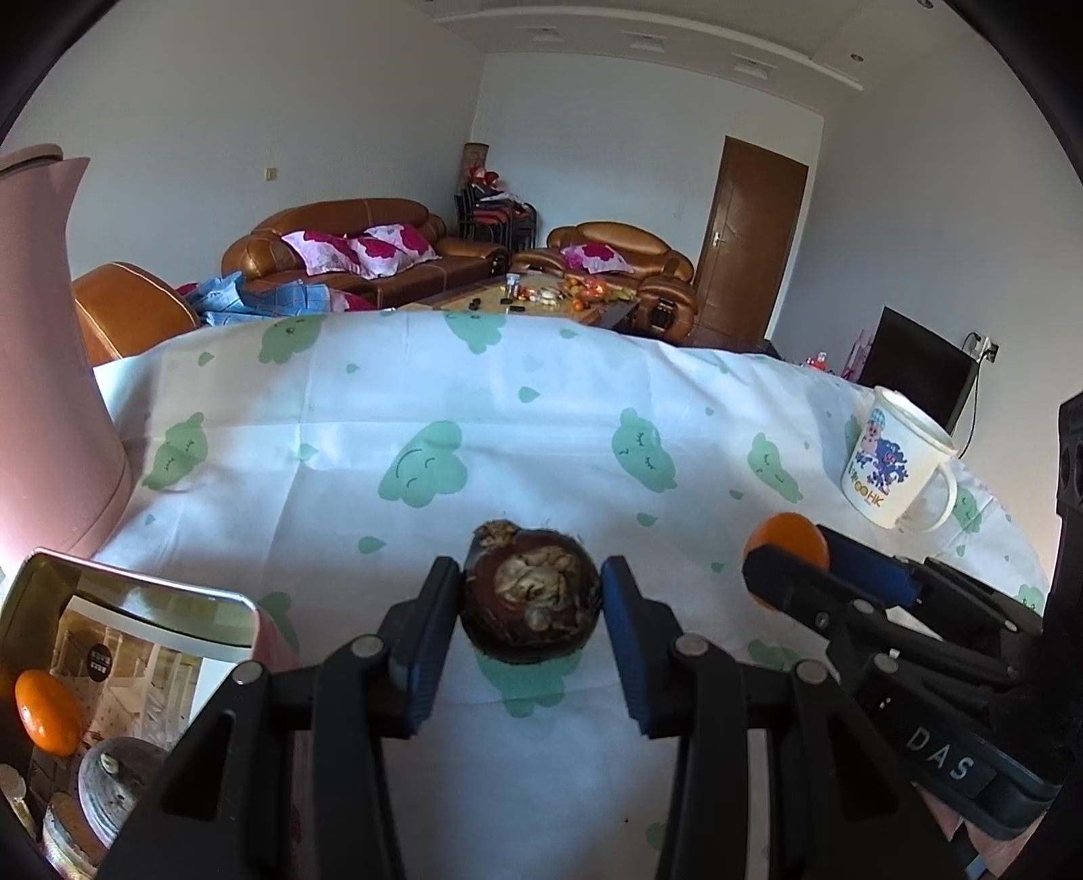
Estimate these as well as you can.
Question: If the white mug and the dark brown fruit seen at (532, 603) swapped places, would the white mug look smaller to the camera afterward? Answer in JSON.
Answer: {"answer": "no"}

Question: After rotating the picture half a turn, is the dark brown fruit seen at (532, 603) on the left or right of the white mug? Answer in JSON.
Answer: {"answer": "right"}

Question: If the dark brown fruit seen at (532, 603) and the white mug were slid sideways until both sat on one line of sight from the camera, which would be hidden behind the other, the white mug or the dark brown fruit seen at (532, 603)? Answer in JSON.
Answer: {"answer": "the white mug"}

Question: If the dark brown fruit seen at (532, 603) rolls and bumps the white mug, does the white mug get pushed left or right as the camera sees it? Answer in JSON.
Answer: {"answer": "right"}

